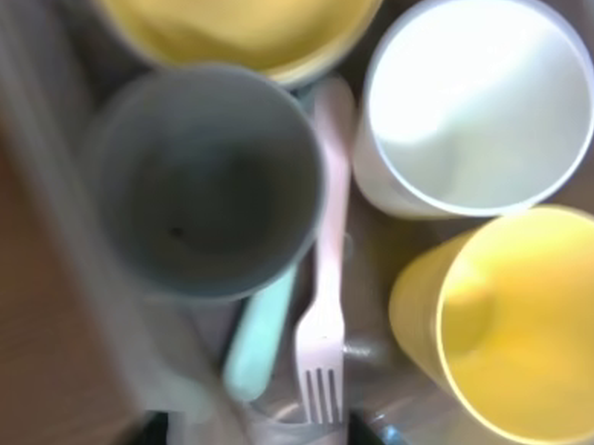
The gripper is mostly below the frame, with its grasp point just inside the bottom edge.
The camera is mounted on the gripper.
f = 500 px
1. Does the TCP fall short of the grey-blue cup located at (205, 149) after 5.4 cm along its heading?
yep
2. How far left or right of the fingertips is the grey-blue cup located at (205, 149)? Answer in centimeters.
Best guess: 1.5 cm left.
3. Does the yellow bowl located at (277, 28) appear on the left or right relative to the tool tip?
It's right for the yellow bowl located at (277, 28).
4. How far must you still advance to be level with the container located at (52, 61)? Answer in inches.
About 7.7 in along the axis.
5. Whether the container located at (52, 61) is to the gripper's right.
nope
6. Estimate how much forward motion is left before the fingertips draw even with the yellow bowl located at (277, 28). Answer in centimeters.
It's 15.6 cm.
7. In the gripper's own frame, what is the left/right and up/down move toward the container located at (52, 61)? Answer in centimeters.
Go 9.7 cm left and 5.2 cm up.
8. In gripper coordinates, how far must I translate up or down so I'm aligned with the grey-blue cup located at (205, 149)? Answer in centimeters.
You'd move 2.6 cm up.
